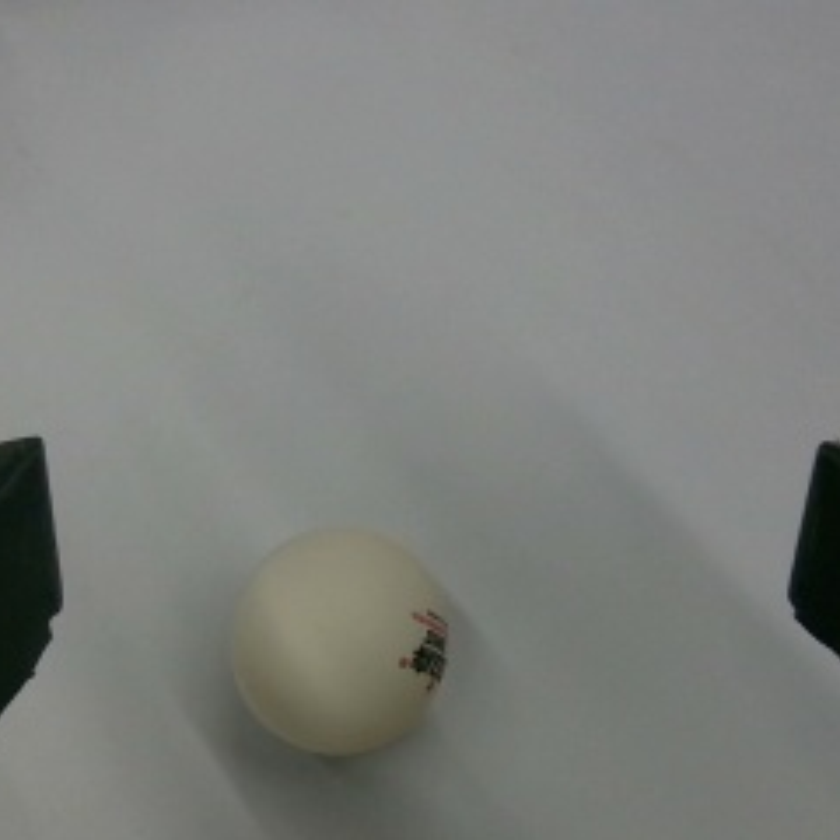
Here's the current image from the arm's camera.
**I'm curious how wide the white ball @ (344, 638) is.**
My estimate is 0.037 metres.

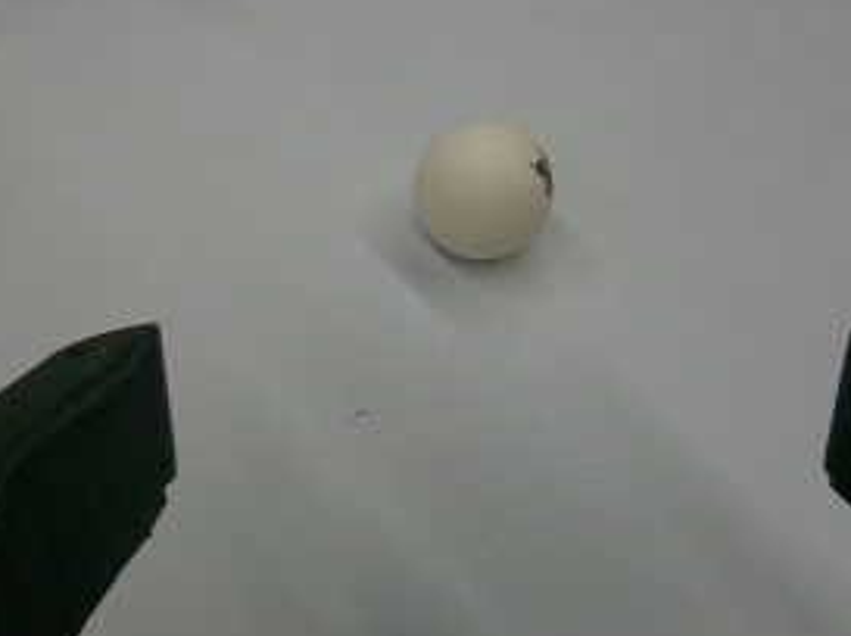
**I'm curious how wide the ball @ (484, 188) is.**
My estimate is 0.038 metres.

